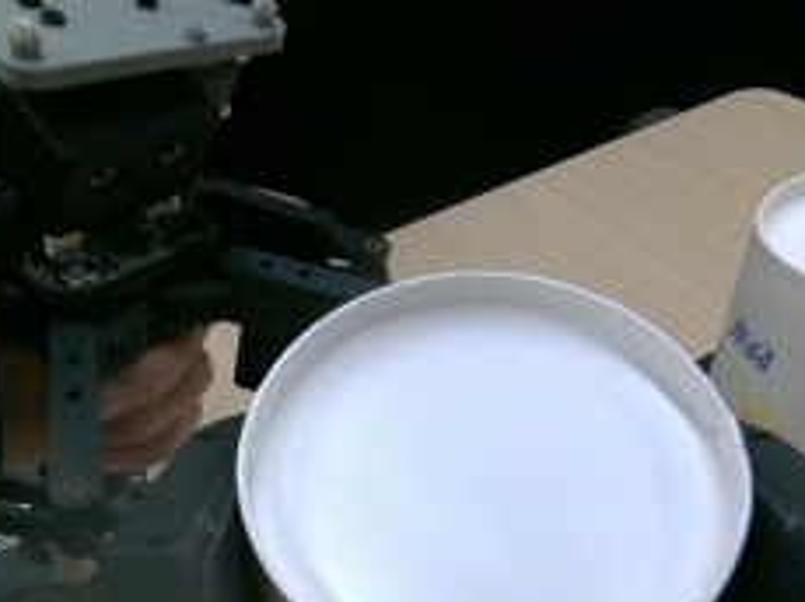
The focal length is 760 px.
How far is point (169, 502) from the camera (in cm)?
7.8
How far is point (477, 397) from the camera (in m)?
0.088
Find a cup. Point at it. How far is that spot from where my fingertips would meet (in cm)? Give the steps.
Where the fingertips would meet: at (471, 463), depth ≈ 11.2 cm
Cup: at (498, 481), depth ≈ 8.2 cm
Forward = object depth - fingertip depth = 8.2 - 11.2 = -3.0 cm
Right of the fingertips ≈ 0.0 cm
Down from the fingertips ≈ 0.0 cm
Straight-line distance = √(forward² + right² + down²) = √((-3.0)² + 0.0² + 0.0²) = 3.0 cm
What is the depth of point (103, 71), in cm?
14.5
